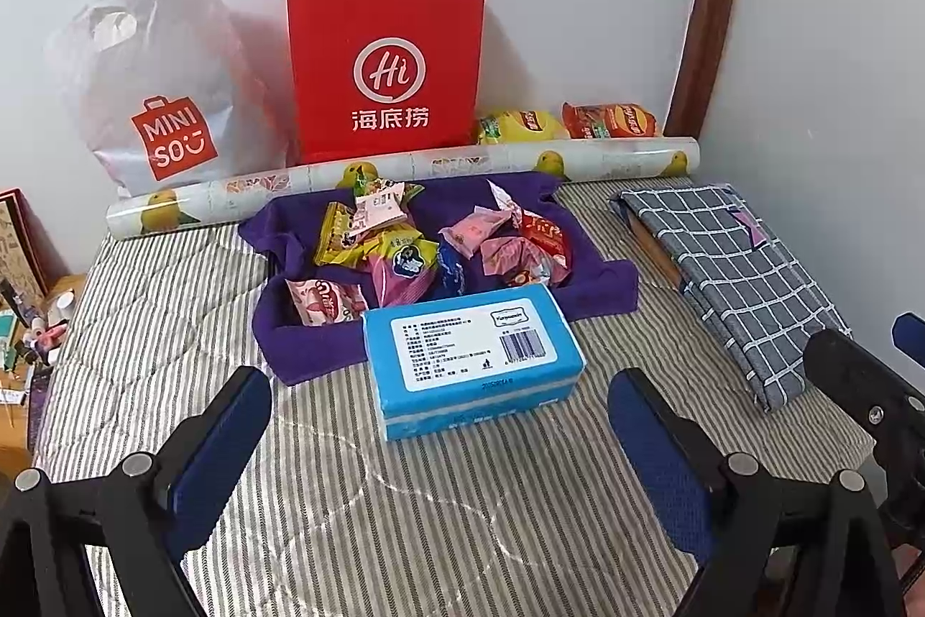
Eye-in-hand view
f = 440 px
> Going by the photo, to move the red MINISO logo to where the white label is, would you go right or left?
Right
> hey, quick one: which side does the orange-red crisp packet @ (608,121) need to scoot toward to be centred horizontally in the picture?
Left
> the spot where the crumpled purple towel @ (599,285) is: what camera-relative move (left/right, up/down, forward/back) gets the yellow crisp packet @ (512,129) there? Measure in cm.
Right by 4.9 centimeters, down by 21.1 centimeters, back by 21.5 centimeters
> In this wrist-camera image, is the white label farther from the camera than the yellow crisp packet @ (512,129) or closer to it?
Closer
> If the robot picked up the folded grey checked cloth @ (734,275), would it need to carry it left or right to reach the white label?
Left
